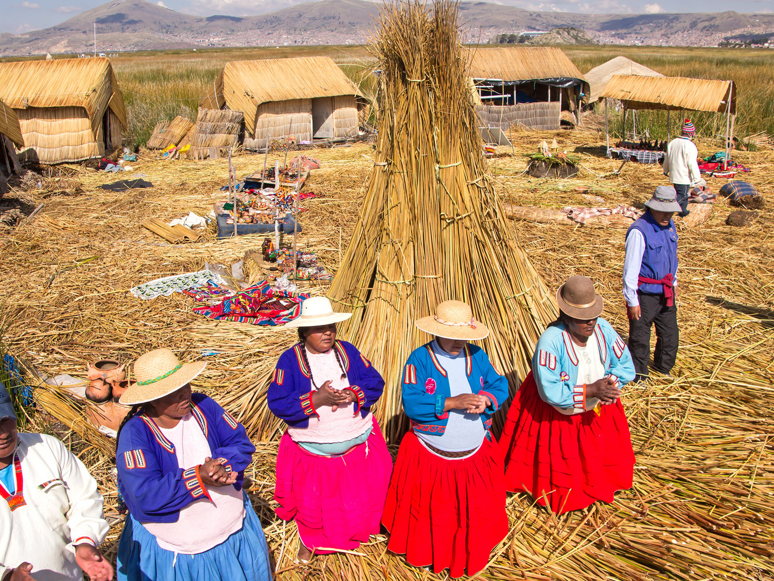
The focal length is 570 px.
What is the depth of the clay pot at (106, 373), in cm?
399.8
